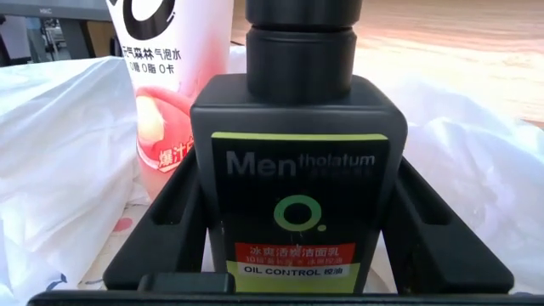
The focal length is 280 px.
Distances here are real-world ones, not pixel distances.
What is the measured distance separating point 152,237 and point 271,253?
44mm

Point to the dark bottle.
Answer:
(297, 195)

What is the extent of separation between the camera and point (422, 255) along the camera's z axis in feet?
0.246

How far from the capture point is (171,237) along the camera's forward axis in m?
0.075

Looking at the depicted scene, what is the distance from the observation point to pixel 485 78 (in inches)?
15.00

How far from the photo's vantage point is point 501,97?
377 mm

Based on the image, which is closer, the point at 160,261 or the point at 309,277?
the point at 160,261

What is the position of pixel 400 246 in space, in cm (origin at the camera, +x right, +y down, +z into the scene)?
(4.1, 3.0, 8.8)

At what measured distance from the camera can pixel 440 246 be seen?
0.073 m

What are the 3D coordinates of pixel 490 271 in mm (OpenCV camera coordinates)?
(52, 28, 66)

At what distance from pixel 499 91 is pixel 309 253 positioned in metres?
0.424

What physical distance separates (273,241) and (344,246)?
0.084 feet

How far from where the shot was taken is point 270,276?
0.349 feet

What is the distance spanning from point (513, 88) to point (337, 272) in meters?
0.423

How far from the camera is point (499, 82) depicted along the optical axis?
0.377 metres

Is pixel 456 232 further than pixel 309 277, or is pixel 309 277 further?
pixel 309 277

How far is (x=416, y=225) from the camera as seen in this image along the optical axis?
8.0 cm
